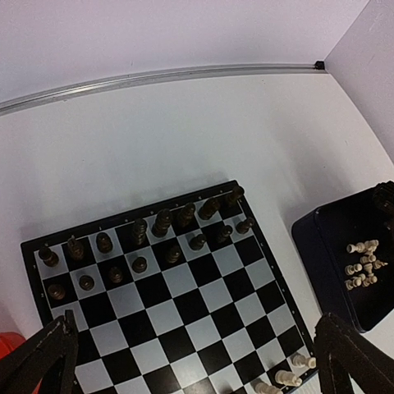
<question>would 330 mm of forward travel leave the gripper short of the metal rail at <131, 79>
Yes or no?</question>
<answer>Yes.</answer>
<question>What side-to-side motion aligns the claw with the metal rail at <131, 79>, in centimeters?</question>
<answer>Left 11 cm.</answer>
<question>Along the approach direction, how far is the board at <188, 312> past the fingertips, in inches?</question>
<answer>Approx. 5 in.</answer>
